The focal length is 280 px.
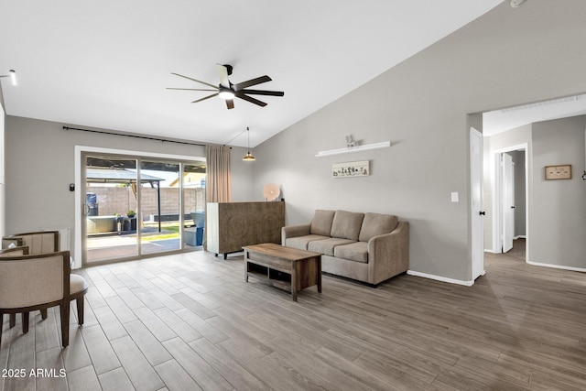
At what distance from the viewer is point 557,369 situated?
2018mm

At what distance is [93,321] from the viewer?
2.85m

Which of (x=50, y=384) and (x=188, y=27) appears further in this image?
(x=188, y=27)

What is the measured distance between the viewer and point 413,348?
2.30 m

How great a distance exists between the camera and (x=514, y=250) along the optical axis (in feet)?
20.4

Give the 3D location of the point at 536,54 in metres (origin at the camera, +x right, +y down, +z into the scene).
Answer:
(2.87, -1.67, 3.26)

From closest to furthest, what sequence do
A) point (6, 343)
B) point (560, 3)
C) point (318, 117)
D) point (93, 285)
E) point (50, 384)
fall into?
point (50, 384), point (6, 343), point (560, 3), point (93, 285), point (318, 117)

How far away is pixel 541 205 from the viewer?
4859 mm

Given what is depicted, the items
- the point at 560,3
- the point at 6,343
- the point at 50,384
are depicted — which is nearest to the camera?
the point at 50,384

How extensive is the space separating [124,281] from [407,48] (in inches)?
217

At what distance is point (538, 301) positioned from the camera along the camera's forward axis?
10.7 feet

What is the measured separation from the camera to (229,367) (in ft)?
6.76

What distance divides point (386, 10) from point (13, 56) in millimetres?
4344

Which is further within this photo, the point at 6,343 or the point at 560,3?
the point at 560,3

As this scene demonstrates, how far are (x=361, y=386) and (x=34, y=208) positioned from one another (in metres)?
5.57

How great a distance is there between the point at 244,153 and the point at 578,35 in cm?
621

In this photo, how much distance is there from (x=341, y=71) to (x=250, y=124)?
236 centimetres

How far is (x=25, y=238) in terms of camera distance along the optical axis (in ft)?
11.0

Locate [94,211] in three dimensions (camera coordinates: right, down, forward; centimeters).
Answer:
(-376, 31, 524)

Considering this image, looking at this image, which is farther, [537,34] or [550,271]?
[550,271]

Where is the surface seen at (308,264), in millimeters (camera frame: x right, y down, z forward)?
(194, 880, 3537)

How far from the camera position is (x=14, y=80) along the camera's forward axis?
309 cm

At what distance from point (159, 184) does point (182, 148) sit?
0.94m
